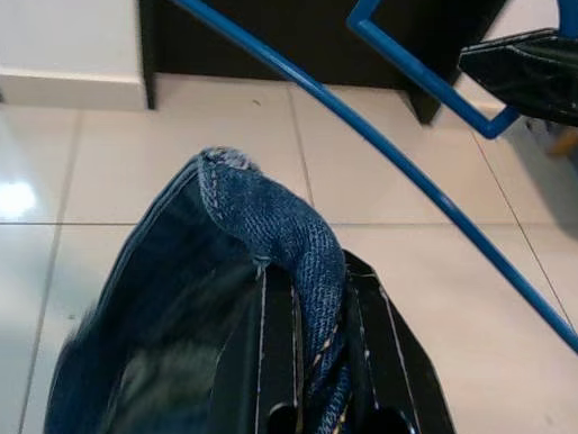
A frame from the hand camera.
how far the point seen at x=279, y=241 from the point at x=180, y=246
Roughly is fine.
roughly 6 centimeters
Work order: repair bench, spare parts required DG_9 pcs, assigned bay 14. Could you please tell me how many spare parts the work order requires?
The work order requires DG_9 pcs of spare parts.
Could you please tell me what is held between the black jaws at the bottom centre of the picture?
It is a piece of blue denim fabric, bunched up between the jaws.
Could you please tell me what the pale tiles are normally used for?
They are normally used to cover a floor with a hard surface that is easy to clean.
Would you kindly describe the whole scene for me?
A black gripper holds a piece of dark blue denim above a floor of pale, shiny tiles. Blue bars cross the upper right, where another black gripper-like part is visible. Behind them are a dark, black-looking surface and a white wall.
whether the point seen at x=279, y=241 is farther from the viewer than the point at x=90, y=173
no
